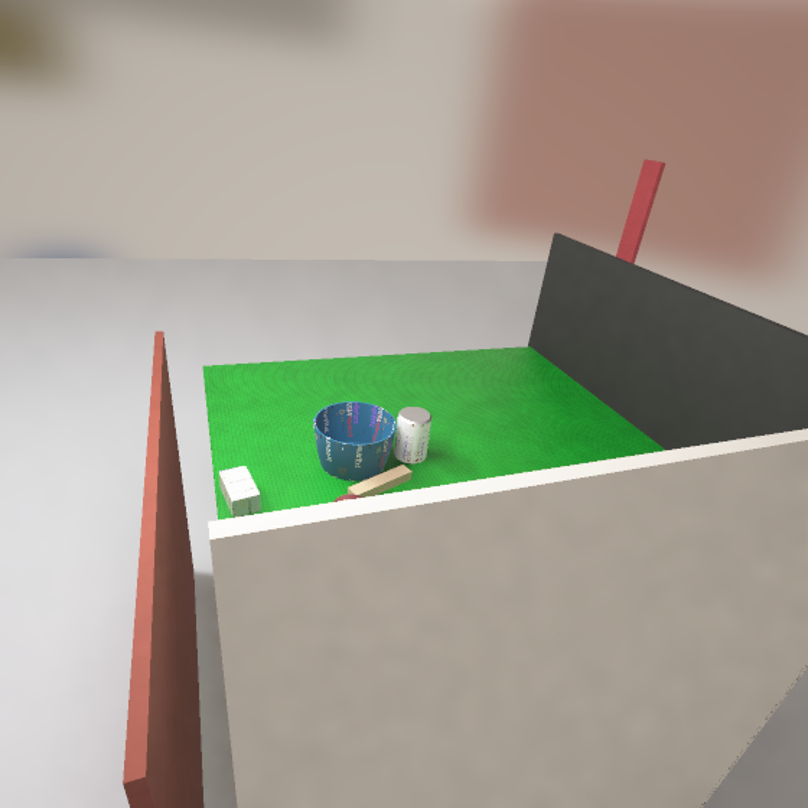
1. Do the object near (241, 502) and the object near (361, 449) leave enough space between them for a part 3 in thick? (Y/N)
Y.
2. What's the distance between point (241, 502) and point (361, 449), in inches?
10 in.
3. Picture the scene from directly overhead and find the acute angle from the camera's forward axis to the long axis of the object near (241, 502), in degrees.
33 degrees.
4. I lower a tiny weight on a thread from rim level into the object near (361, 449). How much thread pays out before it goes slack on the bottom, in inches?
4 in.
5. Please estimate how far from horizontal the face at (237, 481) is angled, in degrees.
0 degrees.
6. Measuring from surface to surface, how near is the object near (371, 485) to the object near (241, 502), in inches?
7 in.
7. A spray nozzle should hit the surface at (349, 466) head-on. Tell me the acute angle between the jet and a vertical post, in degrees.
80 degrees.
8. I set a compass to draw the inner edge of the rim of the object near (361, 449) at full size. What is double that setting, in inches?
7 in.
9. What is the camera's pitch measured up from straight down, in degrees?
61 degrees.
